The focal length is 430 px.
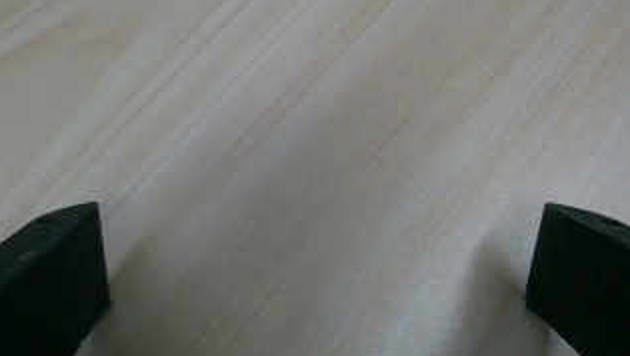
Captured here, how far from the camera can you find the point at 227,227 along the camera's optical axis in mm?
100

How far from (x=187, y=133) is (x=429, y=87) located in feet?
0.21

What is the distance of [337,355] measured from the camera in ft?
0.30

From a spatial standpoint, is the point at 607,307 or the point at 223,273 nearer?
the point at 607,307

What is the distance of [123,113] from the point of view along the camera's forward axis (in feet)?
0.36

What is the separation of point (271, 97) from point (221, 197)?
3.1 cm

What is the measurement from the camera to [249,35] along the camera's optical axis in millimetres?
122

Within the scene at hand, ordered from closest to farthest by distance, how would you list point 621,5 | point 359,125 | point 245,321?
point 245,321 → point 359,125 → point 621,5

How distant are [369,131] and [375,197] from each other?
1.8 cm

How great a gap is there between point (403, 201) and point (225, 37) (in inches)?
2.62

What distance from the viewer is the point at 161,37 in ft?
0.39

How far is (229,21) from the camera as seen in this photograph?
0.12m

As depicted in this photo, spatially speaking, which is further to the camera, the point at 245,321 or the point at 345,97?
the point at 345,97

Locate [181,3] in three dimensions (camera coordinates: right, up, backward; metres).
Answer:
(-0.039, 0.051, -0.124)

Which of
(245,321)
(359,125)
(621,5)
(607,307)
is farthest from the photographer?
(621,5)

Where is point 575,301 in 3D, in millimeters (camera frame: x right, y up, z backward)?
(44, -21, -77)

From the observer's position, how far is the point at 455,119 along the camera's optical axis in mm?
117

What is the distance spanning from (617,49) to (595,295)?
0.09 metres

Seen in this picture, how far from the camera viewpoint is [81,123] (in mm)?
107

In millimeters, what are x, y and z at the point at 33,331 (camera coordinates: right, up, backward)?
(-40, -22, -58)

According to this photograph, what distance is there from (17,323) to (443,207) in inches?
3.50

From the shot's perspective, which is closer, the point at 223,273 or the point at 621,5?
the point at 223,273

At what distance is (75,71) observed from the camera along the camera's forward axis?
11.3 centimetres
